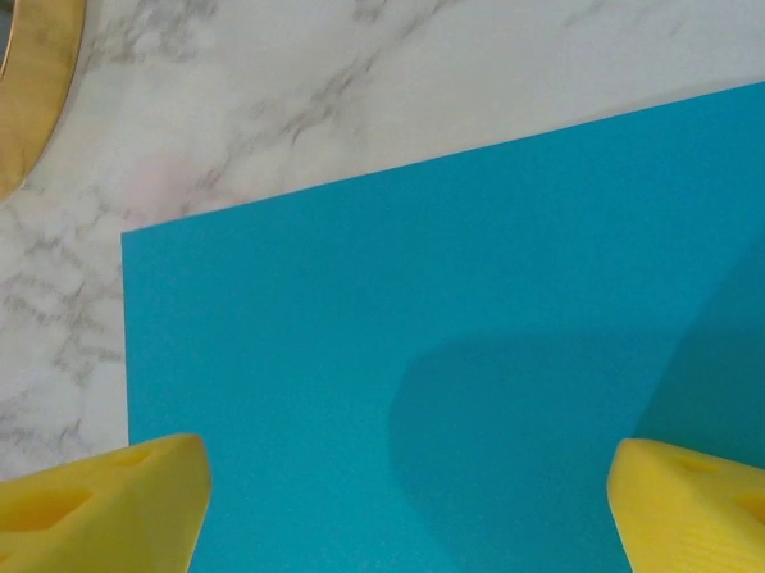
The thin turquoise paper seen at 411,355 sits 0.026 metres from the gripper's fingertips.
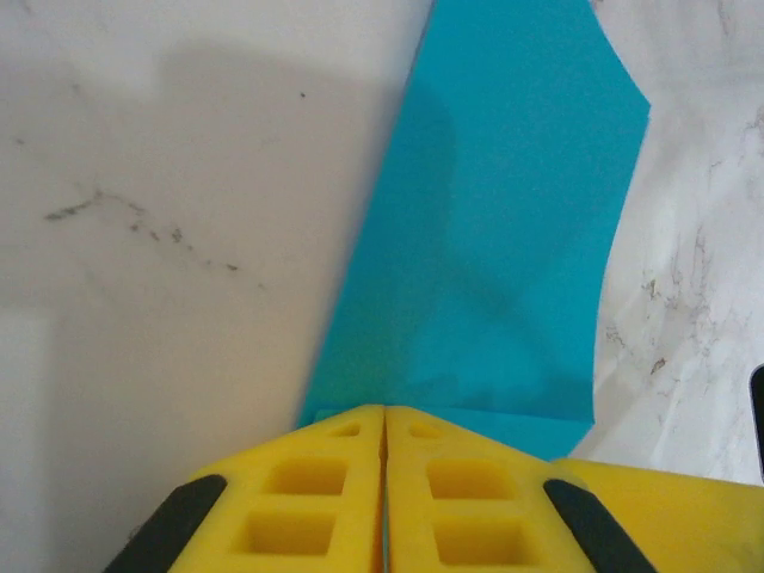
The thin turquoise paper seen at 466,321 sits 0.029 metres from the gripper's fingertips.
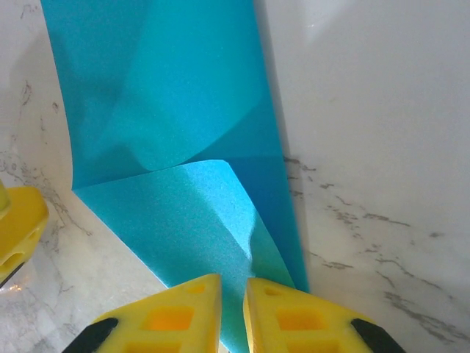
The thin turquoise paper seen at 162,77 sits 0.074 metres from the gripper's fingertips.
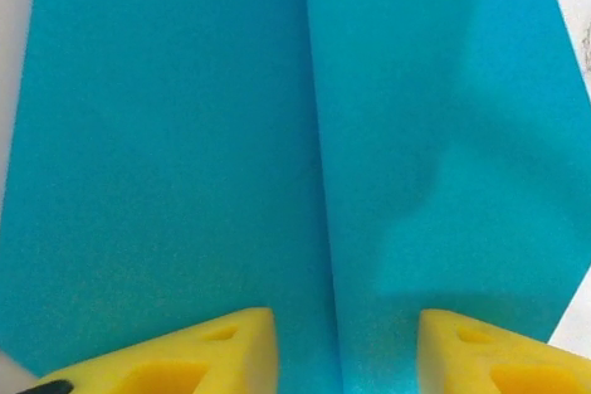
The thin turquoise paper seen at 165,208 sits 0.043 metres from the gripper's fingertips.
